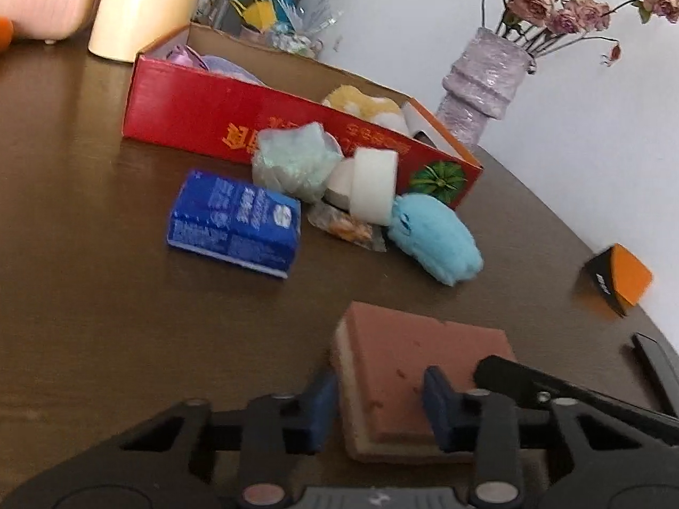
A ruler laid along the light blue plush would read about 0.09 m.
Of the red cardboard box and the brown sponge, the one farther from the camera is the red cardboard box.
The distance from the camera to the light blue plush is 0.30 m.
